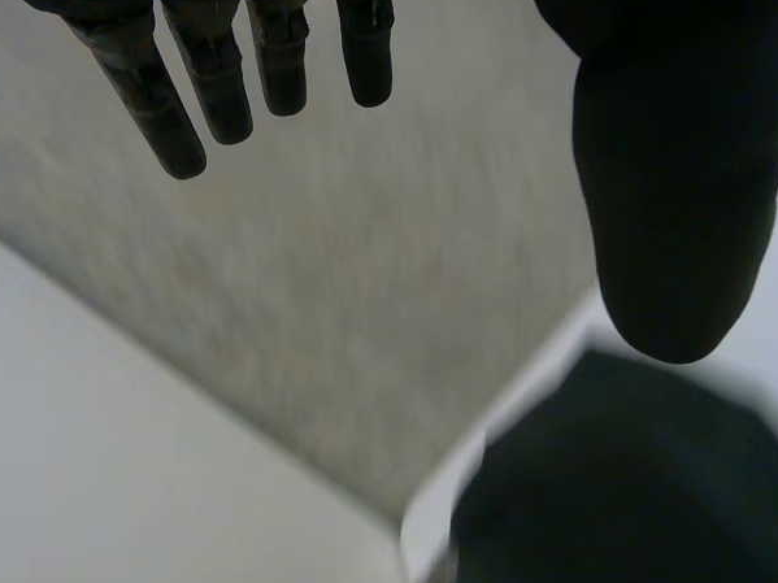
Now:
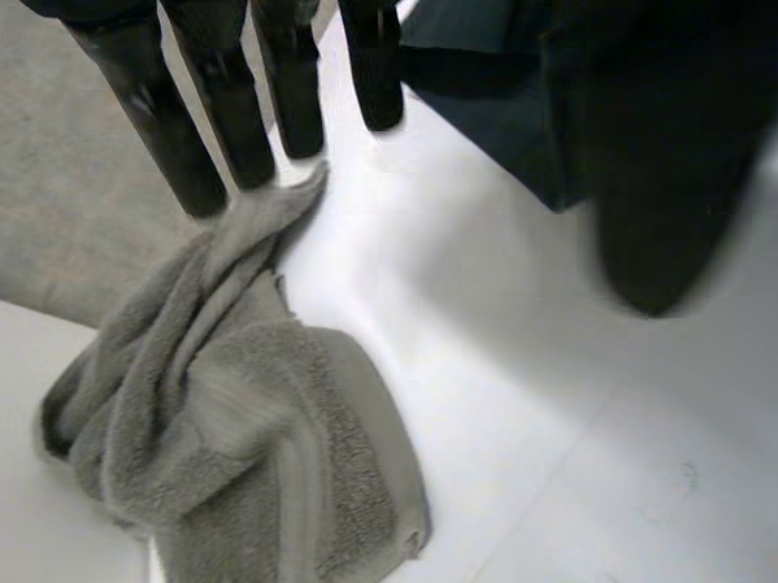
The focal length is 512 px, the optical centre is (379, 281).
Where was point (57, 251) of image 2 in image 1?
[335, 411]
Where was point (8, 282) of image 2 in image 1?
[285, 431]
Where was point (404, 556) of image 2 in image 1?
out of view
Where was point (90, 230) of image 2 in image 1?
[369, 397]
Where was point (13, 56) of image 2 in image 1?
[364, 241]
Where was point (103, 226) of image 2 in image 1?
[381, 396]
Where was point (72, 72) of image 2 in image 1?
[403, 259]
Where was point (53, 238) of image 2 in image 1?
[337, 398]
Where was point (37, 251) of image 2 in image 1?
[319, 407]
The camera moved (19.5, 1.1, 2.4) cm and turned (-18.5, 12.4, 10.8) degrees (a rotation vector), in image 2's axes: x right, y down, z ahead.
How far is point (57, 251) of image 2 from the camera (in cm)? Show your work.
In image 1: (335, 411)
Lens distortion: small
Without the rotation = (335, 411) rotated by (18.5, -12.4, -10.8) degrees = (233, 262)
Parallax in x = 233 - 57 = 176 px
Pixels from centre = 233 - 379 = -146 px
Depth = (focal length · move right - pixels from centre · move ahead) / parallax = (512 · 19.5 - (-146) · 2.4) / 176 = (9984 - (-350.4)) / 176 = 10334.4 / 176 = 58.7 cm
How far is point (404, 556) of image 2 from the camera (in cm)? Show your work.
In image 1: out of view, so can't triangulate
Estimated depth ≈ 17.4 cm
